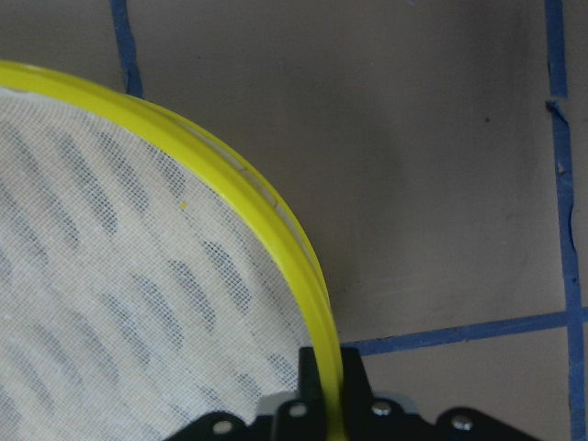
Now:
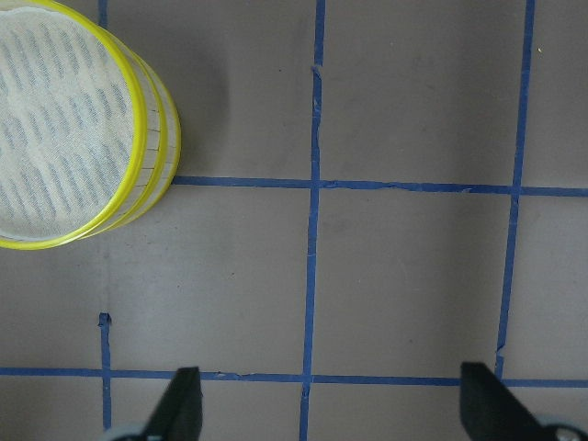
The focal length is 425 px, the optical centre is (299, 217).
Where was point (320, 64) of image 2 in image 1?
[562, 96]
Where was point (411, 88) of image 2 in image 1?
out of view
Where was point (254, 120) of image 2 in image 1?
[451, 221]
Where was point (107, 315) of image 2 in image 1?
out of view
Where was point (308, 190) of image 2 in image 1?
[563, 328]
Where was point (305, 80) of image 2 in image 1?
[537, 129]
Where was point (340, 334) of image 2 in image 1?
out of view
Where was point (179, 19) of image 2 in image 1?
[283, 56]
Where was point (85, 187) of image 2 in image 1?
out of view
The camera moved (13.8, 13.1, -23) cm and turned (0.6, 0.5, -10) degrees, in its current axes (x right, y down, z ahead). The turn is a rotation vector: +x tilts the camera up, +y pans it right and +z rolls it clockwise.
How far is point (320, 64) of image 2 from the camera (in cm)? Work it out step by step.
Same point in image 1: (562, 96)
Lens distortion: small
Without the rotation = (562, 96) rotated by (-0.6, -0.5, 10) degrees = (573, 148)
Parallax in x = 573 - 320 = 253 px
Pixels from centre = 573 - 299 = 274 px
Depth = (focal length × move right - pixels from centre × move ahead) / parallax = (425 × 13.8 - 274 × (-23)) / 253 = (5865 - (-6302)) / 253 = 12167 / 253 = 48.1 cm
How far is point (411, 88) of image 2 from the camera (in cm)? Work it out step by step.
Same point in image 1: out of view, so can't triangulate
Depth ≈ 48.3 cm
